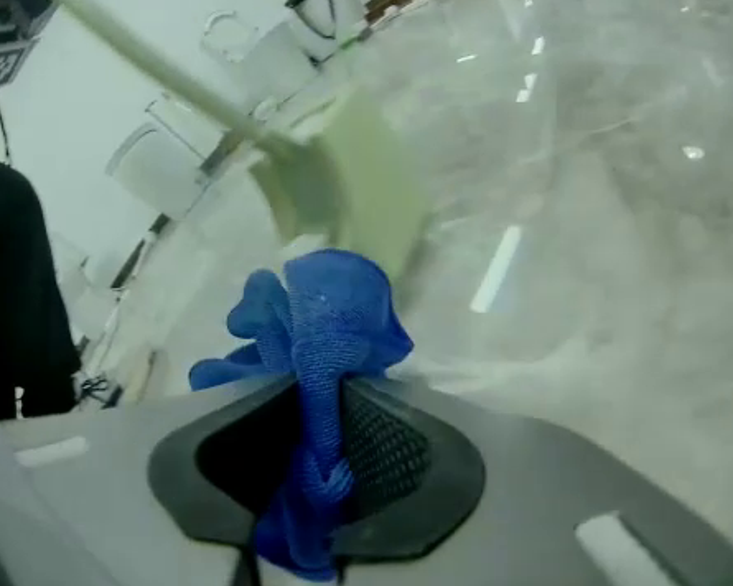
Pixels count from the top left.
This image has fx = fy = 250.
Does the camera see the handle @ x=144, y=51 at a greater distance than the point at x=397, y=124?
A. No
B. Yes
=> A. No
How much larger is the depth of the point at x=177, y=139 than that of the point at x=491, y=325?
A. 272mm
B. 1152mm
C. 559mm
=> B. 1152mm
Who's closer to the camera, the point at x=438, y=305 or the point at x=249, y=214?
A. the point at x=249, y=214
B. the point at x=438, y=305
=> B. the point at x=438, y=305
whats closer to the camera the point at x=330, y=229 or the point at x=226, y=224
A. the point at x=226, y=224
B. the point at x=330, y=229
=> B. the point at x=330, y=229
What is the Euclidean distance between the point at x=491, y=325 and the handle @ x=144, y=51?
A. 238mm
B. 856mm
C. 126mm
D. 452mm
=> A. 238mm
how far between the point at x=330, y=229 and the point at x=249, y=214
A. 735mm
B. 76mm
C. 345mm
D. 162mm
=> C. 345mm
